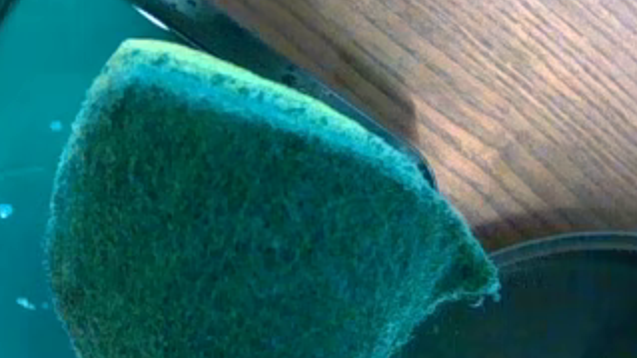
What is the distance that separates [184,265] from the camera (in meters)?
0.06

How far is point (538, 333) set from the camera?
33.1 cm

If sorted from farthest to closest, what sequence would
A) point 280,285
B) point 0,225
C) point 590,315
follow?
point 590,315 → point 0,225 → point 280,285

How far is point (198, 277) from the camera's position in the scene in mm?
63

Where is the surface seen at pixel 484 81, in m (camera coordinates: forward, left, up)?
(0.320, -0.075, 0.045)

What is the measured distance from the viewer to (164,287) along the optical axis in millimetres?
63

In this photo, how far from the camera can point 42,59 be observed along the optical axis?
24.8cm

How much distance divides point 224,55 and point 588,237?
19.8 cm

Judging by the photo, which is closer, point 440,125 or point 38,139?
point 38,139

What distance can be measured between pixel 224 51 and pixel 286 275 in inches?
8.46

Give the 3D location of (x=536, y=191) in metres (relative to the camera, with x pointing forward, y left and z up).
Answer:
(0.331, -0.104, -0.007)

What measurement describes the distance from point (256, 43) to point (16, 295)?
0.462 ft

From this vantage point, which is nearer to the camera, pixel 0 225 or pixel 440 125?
pixel 0 225

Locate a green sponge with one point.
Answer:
[246,251]

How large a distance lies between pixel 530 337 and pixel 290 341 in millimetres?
293

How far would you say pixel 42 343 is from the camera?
25.0 cm

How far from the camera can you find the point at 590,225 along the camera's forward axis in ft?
1.12

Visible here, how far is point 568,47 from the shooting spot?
33.4 cm
